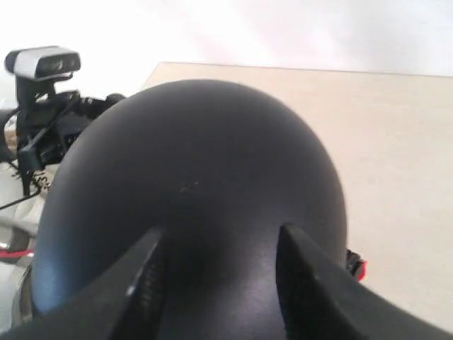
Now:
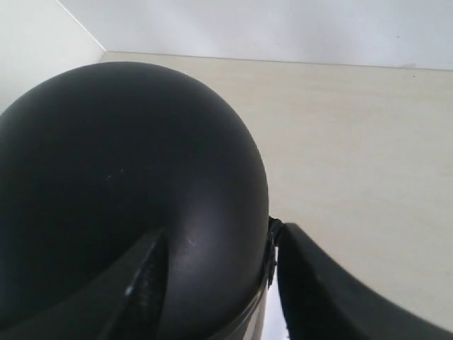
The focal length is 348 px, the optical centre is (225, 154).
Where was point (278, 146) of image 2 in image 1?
[339, 161]
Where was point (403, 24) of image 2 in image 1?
out of view
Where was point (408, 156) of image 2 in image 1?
out of view
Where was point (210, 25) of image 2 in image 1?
[268, 35]
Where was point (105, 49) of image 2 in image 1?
[160, 60]
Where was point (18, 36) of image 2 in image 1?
[83, 48]
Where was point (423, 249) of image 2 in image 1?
out of view
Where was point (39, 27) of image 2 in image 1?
[102, 40]
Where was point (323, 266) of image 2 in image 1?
on the gripper
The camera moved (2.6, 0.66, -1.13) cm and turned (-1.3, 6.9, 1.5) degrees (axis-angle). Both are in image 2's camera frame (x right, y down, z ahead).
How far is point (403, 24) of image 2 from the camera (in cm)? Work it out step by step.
In image 1: out of view, so can't triangulate
Depth ≈ 51.2 cm
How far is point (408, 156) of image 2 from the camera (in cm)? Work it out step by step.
In image 1: out of view, so can't triangulate
Depth ≈ 51.5 cm
